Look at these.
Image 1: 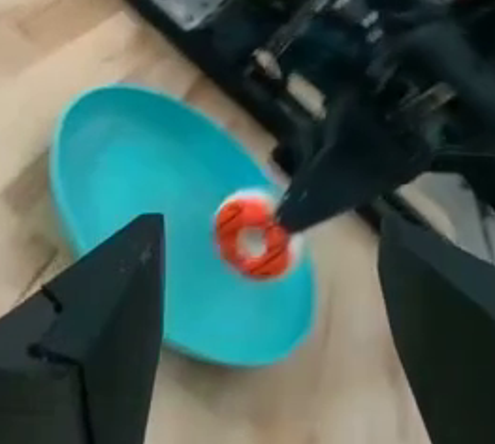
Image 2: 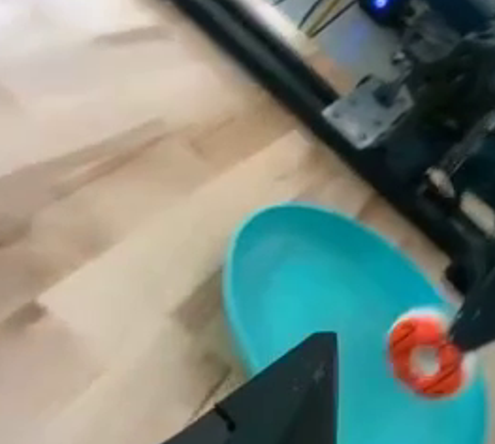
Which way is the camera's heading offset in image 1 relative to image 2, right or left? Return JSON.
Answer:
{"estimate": "right"}
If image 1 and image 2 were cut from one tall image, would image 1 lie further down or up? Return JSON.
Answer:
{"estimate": "down"}
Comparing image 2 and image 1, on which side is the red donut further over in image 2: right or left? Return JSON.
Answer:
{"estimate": "right"}
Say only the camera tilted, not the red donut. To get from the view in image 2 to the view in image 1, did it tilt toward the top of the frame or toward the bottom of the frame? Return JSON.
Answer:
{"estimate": "toward the bottom of the frame"}
